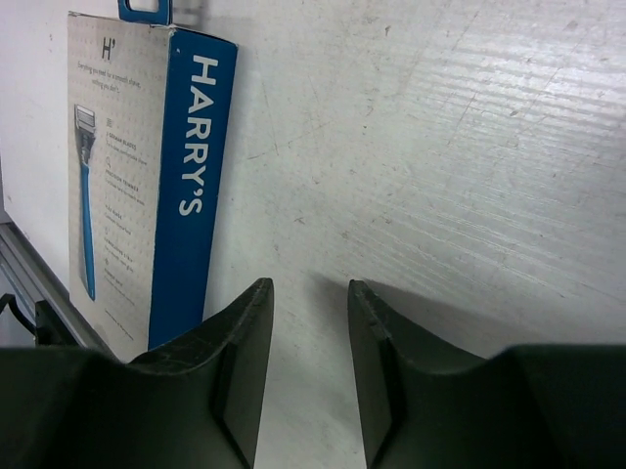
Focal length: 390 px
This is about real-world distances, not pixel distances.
If I drew a straight line from point (199, 357) to point (291, 338), how long would it be?

Approximately 0.111 m.

Estimate, in the real 3D scene, the distance from point (108, 54) to point (502, 274).

Approximately 0.198 m.

Compute the depth of point (108, 54) in camera coordinates.

Approximately 0.186 m.

What is the depth value of point (59, 51)?

Approximately 0.313 m.

Checking: how far is point (502, 274) from my camera right now?

Approximately 0.116 m.

Out of point (335, 100) and point (539, 172), which one is the farther away?

Point (335, 100).

